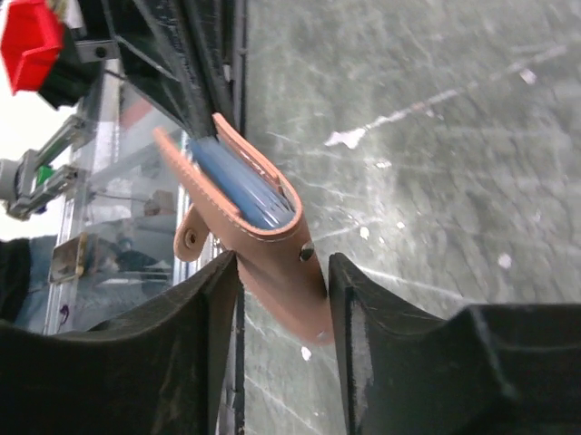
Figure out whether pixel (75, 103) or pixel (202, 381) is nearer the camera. pixel (202, 381)
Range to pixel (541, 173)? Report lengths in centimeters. 20.0 centimetres
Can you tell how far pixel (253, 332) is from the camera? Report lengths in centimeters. 32.3 centimetres
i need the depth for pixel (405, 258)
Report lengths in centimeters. 24.3 centimetres
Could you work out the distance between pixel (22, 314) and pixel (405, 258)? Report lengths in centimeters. 103.1 centimetres
